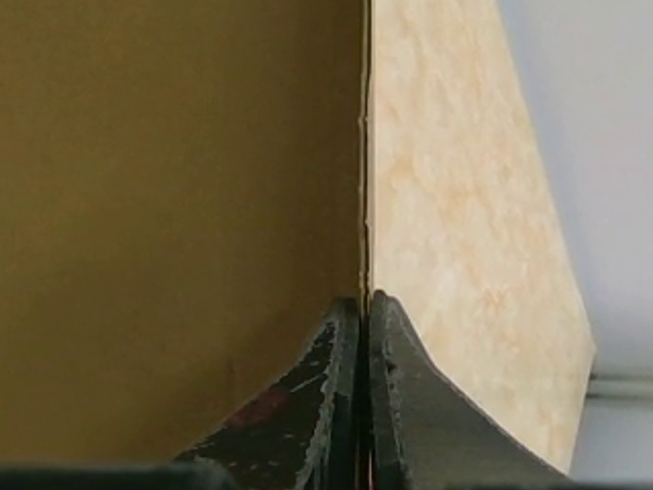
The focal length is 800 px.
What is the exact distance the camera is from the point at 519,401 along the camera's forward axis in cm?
60.3

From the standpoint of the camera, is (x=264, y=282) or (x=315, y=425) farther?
(x=264, y=282)

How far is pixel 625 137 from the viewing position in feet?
2.121

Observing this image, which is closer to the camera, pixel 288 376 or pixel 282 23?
pixel 288 376

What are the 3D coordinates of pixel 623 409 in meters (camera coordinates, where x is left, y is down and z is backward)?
(-0.307, 0.170, -0.814)

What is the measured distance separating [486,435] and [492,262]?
0.496 metres

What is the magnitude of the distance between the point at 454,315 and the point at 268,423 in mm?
430

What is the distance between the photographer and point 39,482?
0.115 feet

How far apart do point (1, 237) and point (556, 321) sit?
58.3 cm

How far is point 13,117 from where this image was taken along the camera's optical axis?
0.618 feet

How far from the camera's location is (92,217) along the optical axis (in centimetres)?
17.7

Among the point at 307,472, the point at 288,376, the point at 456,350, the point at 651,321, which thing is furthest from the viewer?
the point at 651,321

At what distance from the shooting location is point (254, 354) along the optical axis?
0.160 meters

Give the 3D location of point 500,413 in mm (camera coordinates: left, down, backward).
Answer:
(-126, 120, -573)

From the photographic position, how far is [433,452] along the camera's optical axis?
80 millimetres

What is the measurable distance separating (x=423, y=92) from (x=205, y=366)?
1.150 feet

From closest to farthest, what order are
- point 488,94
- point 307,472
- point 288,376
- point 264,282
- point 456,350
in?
point 307,472 < point 288,376 < point 264,282 < point 456,350 < point 488,94

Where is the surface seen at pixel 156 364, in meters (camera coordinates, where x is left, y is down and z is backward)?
(0.034, 0.024, -0.167)

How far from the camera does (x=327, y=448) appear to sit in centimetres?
8.3

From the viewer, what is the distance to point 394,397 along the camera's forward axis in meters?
0.096

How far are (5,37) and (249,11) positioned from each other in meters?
0.064

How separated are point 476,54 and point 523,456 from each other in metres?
0.513

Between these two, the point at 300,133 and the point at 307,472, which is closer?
the point at 307,472
